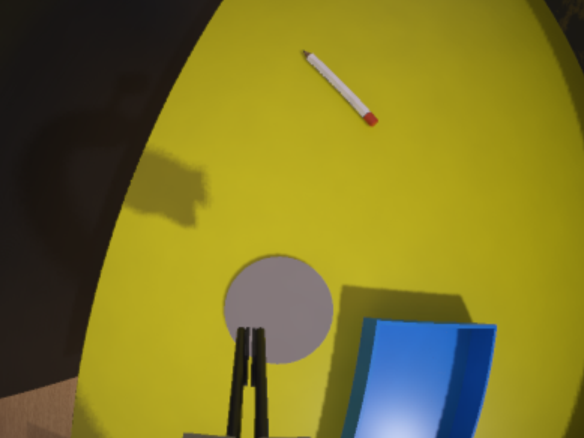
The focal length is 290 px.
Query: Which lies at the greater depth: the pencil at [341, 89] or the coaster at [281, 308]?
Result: the pencil
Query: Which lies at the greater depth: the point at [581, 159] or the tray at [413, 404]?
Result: the point at [581, 159]
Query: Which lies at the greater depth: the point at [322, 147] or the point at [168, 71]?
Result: the point at [168, 71]
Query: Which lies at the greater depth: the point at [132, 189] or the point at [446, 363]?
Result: the point at [132, 189]
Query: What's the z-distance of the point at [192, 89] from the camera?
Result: 28.4 cm
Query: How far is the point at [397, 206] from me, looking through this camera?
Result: 25.4 cm
